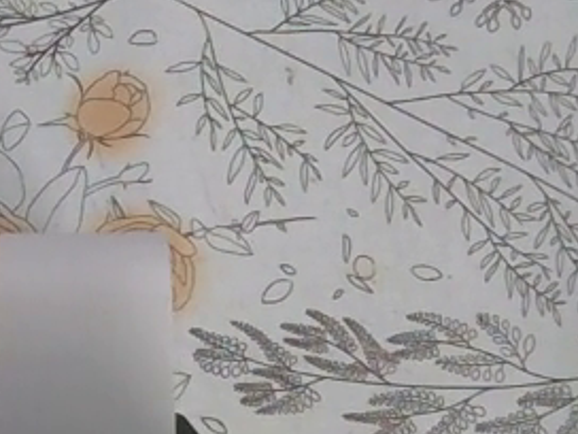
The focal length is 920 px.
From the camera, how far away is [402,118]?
24.7cm

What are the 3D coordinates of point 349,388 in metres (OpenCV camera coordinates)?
(0.014, 0.042, 0.227)

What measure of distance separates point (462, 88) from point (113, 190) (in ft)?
0.316

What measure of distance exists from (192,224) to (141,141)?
24 mm

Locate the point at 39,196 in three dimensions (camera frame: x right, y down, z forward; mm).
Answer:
(-59, -5, 212)

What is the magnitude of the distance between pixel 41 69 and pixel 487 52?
0.117 m

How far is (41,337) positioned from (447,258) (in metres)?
0.150

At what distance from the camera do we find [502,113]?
0.257 meters

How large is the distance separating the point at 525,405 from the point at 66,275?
0.159 meters

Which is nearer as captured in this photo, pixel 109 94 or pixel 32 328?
pixel 32 328

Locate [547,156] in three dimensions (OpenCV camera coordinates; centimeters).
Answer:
(6.5, -1.5, 25.8)

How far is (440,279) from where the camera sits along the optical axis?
241 millimetres

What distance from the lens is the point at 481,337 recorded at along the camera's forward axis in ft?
0.792

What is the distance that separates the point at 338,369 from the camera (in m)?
0.227

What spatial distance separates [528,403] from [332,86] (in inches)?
3.69

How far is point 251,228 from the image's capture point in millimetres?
228

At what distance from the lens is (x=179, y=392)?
213mm

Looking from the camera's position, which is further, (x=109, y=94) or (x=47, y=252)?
(x=109, y=94)

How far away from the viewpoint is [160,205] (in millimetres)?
221

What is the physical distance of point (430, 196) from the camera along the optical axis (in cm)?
24.5
